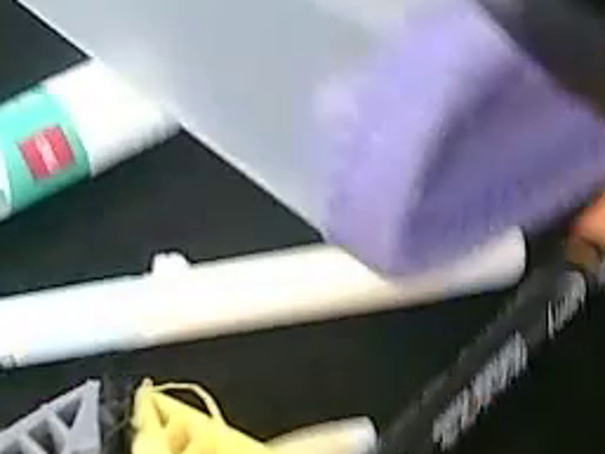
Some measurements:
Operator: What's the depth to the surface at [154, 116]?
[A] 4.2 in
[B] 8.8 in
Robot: B
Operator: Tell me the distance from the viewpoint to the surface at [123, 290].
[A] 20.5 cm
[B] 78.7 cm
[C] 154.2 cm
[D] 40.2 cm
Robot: A
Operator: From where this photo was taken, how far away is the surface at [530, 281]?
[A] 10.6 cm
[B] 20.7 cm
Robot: B
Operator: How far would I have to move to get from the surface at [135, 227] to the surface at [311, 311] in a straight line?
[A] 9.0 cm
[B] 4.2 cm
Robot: B
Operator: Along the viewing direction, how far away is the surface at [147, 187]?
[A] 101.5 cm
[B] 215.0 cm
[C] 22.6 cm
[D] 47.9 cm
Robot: C
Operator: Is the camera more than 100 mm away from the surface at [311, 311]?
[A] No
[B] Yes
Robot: B
